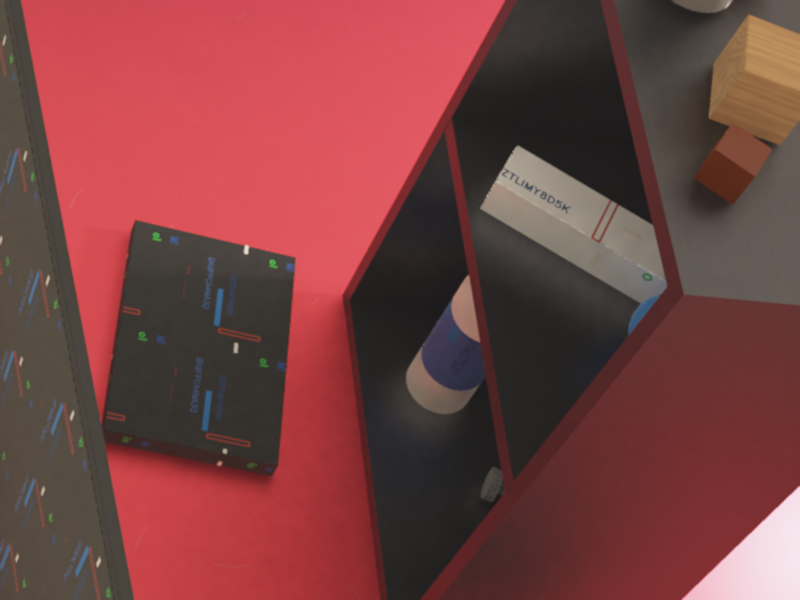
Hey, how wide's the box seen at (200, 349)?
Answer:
14.8 cm
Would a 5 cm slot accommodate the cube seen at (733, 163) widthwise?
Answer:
Yes
